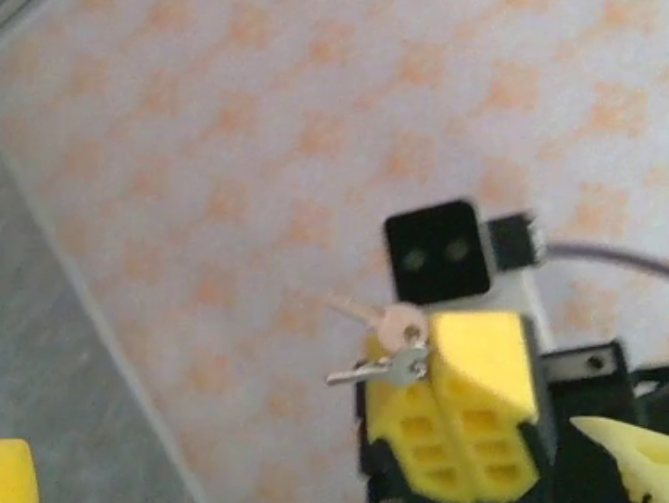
Taking the key located at (x=385, y=370) as the closer one, how much farther is the spot at pixel (x=345, y=333)? Use millimeters. Number only. -> 542
Find the real distance, not the image one, between the spot at pixel (x=481, y=247) and the key located at (x=385, y=370). Use millimeters. Number only. -> 104
Need depth of the spot at pixel (x=419, y=240) from the camera. Use millimeters. Number only. -> 295
How far is the spot at pixel (x=82, y=470) from me, looking through this camera? Use millimeters. Number only. -> 576
Depth estimate for the spot at pixel (x=336, y=191), please. Use millimeters. Number only. -> 729
the depth at the spot at pixel (x=2, y=34)? Use millimeters. Number only. -> 789
Estimate the distance between the camera and the spot at pixel (x=481, y=247). Use millimeters. Number only. -> 286
